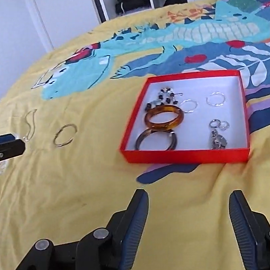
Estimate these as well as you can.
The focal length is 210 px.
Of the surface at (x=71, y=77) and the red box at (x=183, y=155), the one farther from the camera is the surface at (x=71, y=77).
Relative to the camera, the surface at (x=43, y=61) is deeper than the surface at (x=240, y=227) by 112 centimetres.
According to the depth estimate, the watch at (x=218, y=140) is 31 centimetres from the camera.
